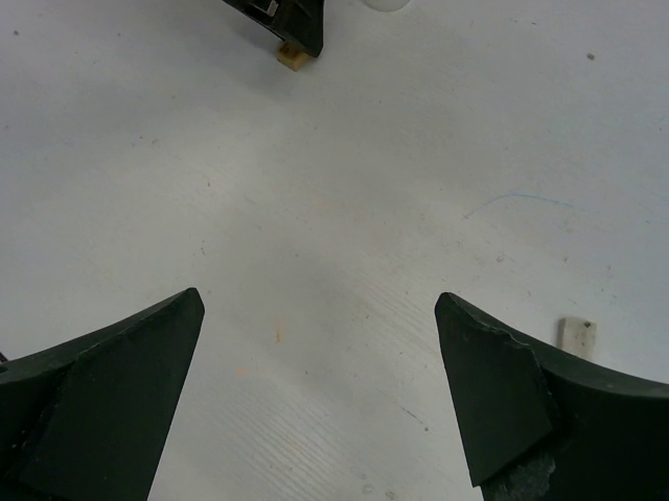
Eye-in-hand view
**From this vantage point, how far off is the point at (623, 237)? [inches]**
11.7 inches from the camera.

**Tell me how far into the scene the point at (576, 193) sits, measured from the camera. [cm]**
Close to 30.9 centimetres.

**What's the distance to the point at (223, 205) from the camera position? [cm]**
Estimated at 32.9 centimetres.

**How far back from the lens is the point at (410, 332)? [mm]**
Close to 292 millimetres.

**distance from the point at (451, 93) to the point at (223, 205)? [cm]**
21.0 centimetres

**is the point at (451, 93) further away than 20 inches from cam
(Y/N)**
N.

